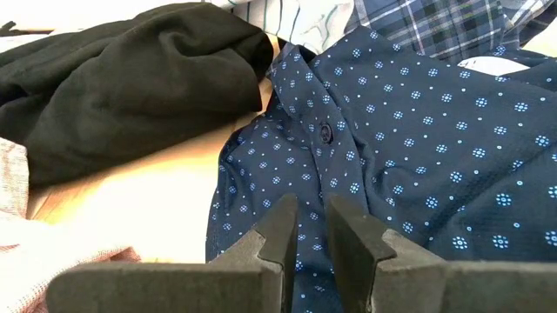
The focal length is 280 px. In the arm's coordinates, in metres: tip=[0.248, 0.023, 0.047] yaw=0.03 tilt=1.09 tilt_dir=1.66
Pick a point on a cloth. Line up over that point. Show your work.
Cloth: at (117, 88)
Going straight down, the gripper lands at: (312, 249)
Offset right in the image ≈ -0.121 m
Offset up in the image ≈ 0.100 m
Image right, in the arm's axes = (cos(yaw), sin(yaw)) = (cos(0.03), sin(0.03)) = (1.000, 0.030)
Image up, in the arm's axes = (-sin(yaw), cos(yaw)) = (-0.030, 1.000)
Move = offset right × image right + offset up × image up = -0.121 × (1.000, 0.030) + 0.100 × (-0.030, 1.000) = (-0.124, 0.096) m
Target = tip + move = (0.248, 0.023) + (-0.124, 0.096) = (0.124, 0.119) m
Distance to move = √((-0.124)² + 0.096²) = 0.157 m
Already lined up (within 0.02 m)? 0.157 ≥ 0.02, so no
